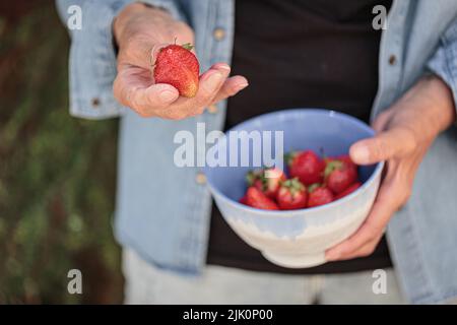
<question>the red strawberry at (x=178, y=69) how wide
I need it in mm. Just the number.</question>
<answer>37</answer>
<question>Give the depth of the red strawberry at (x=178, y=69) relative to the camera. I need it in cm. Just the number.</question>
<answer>80.6</answer>
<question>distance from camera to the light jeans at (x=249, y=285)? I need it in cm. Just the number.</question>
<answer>101.9</answer>
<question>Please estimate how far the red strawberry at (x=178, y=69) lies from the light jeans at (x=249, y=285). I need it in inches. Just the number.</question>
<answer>11.6</answer>
